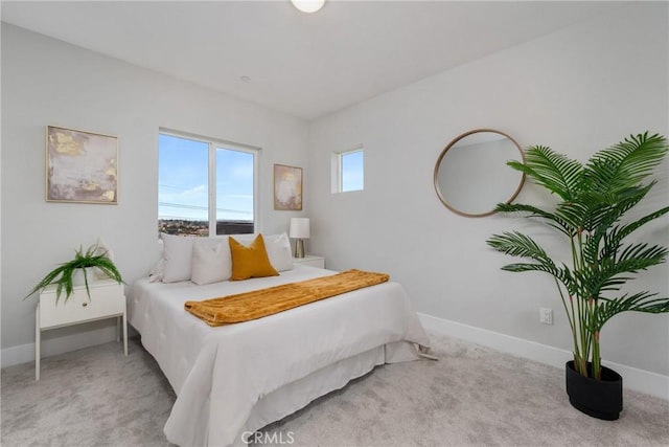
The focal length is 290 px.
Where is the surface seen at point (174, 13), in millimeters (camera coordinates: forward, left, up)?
(2105, 1184, 1550)

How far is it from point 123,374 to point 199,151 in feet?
7.78

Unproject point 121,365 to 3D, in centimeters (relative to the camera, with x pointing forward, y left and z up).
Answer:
(224, 167, -112)

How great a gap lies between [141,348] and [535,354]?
340 cm

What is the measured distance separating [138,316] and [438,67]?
3589 mm

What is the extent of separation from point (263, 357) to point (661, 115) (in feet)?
9.68

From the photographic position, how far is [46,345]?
239cm

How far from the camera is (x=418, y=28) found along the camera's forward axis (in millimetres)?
2281

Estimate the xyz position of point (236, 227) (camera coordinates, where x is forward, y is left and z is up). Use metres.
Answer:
(3.74, 1.28, -0.05)

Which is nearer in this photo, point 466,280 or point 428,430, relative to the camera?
point 428,430

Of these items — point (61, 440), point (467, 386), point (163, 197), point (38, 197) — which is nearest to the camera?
point (61, 440)

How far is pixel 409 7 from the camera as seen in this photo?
81.0 inches

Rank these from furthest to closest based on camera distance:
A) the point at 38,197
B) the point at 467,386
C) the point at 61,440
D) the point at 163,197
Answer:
the point at 163,197
the point at 38,197
the point at 467,386
the point at 61,440

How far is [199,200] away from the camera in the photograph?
11.2 feet

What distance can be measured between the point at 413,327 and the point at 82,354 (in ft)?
9.26

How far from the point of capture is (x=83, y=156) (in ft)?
8.26

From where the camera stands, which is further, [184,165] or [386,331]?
[184,165]

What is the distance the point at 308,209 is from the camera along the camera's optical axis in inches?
174

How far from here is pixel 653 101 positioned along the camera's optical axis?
193 centimetres

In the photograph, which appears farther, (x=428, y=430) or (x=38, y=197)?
(x=38, y=197)

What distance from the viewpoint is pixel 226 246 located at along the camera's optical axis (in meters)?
2.71

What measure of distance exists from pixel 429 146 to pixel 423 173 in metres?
0.29

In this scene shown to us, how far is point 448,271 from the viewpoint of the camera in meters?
2.91
